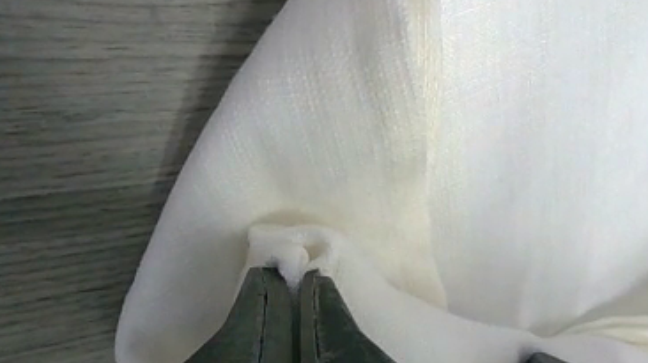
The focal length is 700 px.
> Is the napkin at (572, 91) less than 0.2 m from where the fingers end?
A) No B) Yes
B
